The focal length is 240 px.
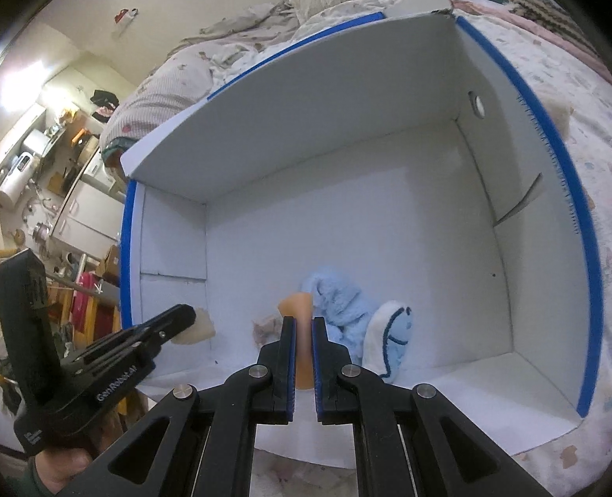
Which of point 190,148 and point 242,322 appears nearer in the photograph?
point 190,148

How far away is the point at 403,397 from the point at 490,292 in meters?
0.14

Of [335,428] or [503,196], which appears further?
[503,196]

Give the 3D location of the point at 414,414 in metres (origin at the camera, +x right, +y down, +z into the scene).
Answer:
(0.033, 0.049, 0.054)

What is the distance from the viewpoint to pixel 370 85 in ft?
0.49

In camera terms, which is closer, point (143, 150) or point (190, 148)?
point (190, 148)

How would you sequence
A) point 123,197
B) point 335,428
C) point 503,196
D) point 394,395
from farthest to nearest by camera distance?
point 123,197 → point 503,196 → point 335,428 → point 394,395

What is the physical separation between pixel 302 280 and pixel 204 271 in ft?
0.47

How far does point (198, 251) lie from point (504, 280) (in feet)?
1.08

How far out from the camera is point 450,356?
0.15 m

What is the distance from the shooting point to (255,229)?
262 millimetres

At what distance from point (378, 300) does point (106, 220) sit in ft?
9.15

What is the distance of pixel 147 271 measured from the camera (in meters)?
0.21

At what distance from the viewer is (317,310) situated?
181 millimetres

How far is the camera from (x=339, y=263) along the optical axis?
21.0cm

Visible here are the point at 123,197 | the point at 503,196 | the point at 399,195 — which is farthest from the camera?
the point at 123,197

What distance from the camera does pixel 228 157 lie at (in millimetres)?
222

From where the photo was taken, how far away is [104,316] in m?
1.23

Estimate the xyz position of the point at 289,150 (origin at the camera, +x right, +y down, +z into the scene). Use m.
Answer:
(-0.016, -0.098, 0.226)

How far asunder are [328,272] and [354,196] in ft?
0.26

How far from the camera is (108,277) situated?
60.42 inches

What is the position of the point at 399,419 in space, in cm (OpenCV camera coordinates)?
(3.0, 5.3, 5.7)

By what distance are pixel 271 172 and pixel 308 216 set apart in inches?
2.91
